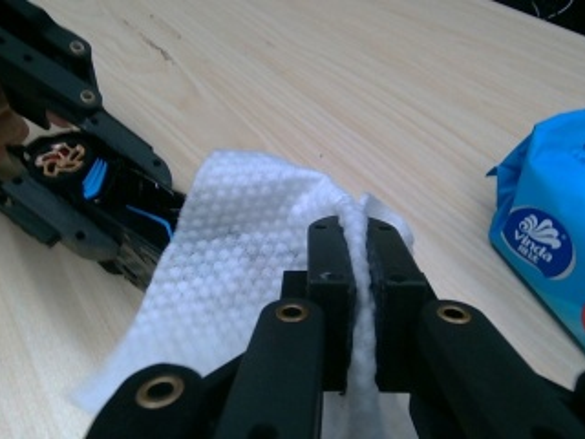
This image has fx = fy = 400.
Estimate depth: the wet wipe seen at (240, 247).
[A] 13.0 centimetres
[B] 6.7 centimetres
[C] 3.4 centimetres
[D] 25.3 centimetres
A

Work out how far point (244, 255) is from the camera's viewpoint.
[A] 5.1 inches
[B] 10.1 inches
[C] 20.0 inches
A

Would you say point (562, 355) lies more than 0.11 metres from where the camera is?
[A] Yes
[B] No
A

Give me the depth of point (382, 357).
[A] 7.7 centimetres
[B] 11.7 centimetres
A

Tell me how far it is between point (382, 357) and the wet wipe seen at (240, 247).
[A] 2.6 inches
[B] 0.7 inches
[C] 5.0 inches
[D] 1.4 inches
A

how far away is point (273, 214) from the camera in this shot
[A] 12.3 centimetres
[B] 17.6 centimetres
A

